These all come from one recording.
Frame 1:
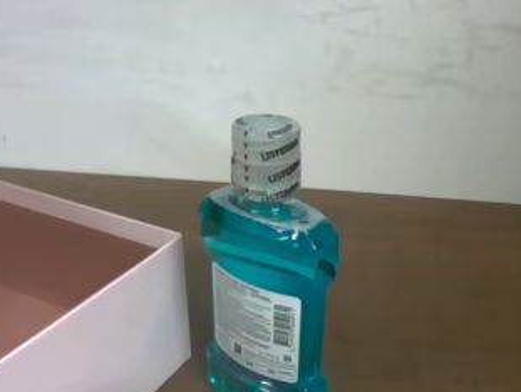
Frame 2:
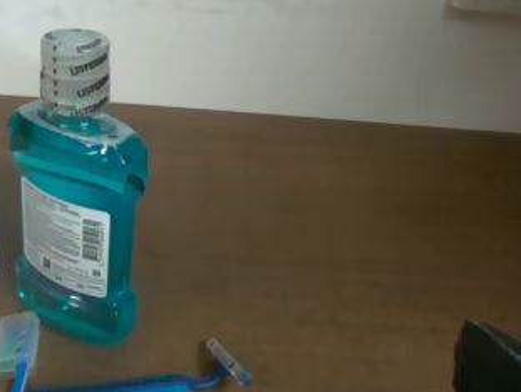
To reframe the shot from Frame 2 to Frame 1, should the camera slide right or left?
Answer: Left
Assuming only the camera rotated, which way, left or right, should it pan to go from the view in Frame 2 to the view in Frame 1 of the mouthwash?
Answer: Left
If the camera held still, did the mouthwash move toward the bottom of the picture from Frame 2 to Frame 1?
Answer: Yes
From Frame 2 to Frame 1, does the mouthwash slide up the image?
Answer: No
